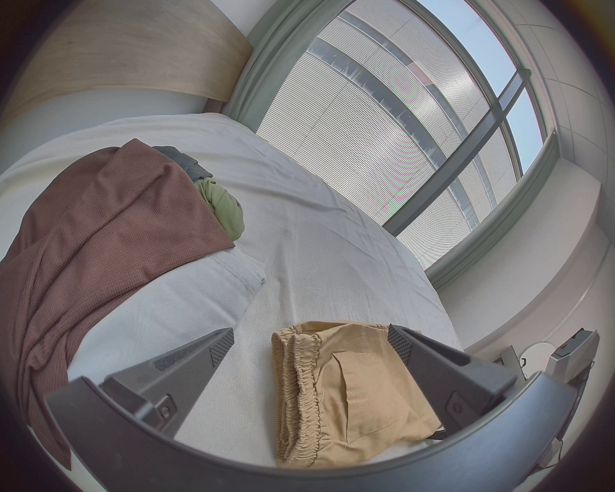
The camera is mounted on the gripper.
| the surface at (212,357) distance from viewpoint | 0.067 metres |
| distance from the surface at (391,213) to the surface at (212,357) | 1.566 metres |
| distance camera to the surface at (453,202) | 1.168 metres |
| nearer to lens (the surface at (391,213) / the surface at (396,149)) | The surface at (396,149) |
| the surface at (295,255) camera range | 0.344 metres |
| distance camera to the surface at (445,230) | 1.332 metres |
| the surface at (159,216) depth | 0.160 metres |
